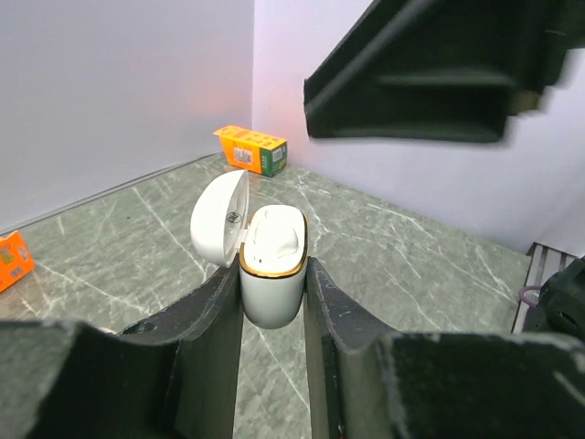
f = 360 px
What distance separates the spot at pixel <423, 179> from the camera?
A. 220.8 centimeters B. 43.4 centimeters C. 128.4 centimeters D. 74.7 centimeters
D.
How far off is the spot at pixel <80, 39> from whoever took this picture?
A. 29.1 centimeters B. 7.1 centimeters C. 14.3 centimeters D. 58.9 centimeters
D.
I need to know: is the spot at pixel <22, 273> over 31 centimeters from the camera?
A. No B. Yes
B.
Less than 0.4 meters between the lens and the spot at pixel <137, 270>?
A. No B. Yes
A.
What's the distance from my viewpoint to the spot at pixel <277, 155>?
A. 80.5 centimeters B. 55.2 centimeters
A.
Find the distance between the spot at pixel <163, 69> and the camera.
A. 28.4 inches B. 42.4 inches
A.
